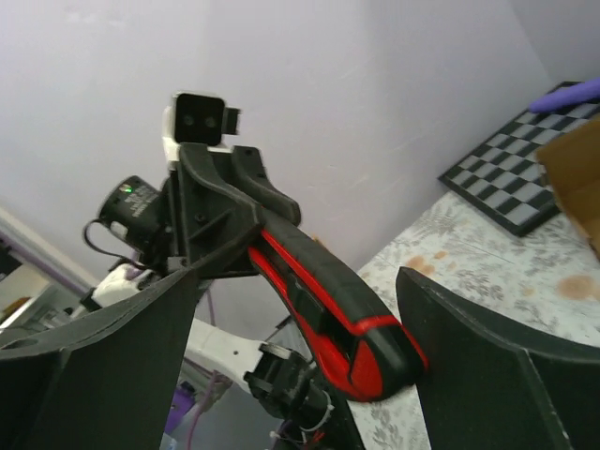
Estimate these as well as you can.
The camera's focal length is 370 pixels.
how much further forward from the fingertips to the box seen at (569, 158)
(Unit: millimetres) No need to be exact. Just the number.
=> 260
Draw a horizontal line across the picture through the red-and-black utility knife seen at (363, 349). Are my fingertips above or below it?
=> above
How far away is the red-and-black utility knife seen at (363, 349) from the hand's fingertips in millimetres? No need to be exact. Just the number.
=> 42
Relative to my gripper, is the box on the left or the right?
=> right
